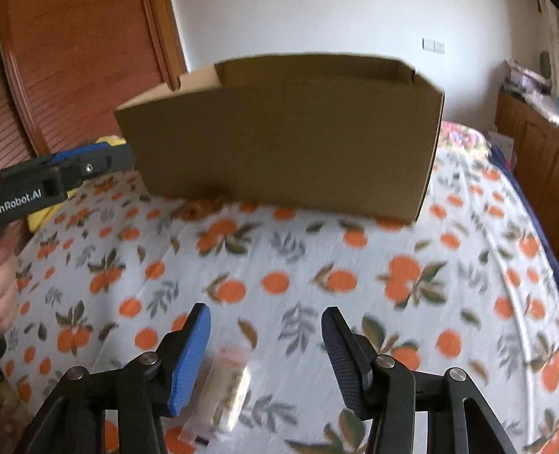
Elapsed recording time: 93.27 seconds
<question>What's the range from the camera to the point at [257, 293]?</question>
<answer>About 7.1 inches.</answer>
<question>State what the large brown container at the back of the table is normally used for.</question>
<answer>It is normally used for storing or carrying things.</answer>
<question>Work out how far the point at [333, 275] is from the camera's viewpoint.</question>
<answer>About 7.3 inches.</answer>
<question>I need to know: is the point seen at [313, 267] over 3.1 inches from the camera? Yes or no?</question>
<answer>Yes.</answer>
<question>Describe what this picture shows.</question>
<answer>A black gripper reaches over a table with an orange-and-green floral cloth, where a small pale packet lies near the fingers and a large brown cardboard box stands behind, with another black device at the left edge.</answer>
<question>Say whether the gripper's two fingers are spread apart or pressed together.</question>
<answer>Spread apart</answer>
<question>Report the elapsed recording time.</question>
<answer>The elapsed recording time is 93.27 seconds.</answer>
